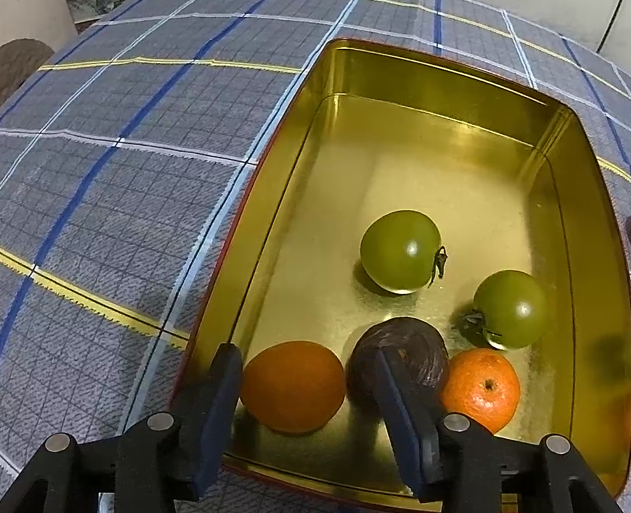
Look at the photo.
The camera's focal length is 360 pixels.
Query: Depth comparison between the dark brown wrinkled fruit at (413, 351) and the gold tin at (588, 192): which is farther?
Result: gold tin
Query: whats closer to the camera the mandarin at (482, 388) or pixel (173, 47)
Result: mandarin at (482, 388)
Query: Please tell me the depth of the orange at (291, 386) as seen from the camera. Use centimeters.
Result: 11.7
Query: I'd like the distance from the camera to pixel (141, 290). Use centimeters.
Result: 16.7
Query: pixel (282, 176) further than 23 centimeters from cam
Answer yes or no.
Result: No
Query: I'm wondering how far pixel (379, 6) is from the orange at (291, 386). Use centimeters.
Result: 42.2
